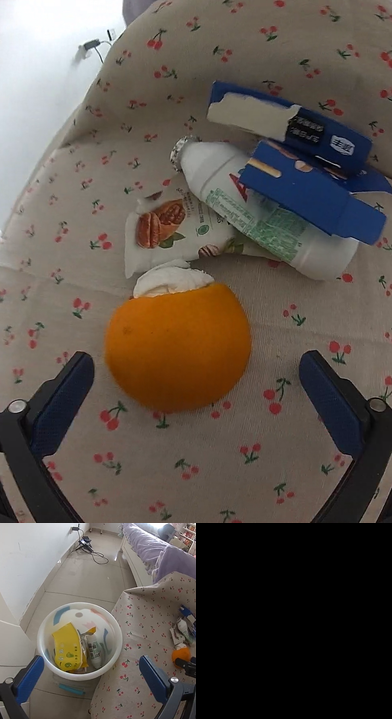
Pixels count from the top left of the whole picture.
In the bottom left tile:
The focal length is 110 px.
Identify the one closer to the camera: the small white bottle at pixel (x=95, y=650) or the yellow packet at pixel (x=68, y=647). The yellow packet.
how long is the thing, the yellow packet at pixel (x=68, y=647)
(in cm) No need to be exact. Don't use digits. Twelve centimetres.
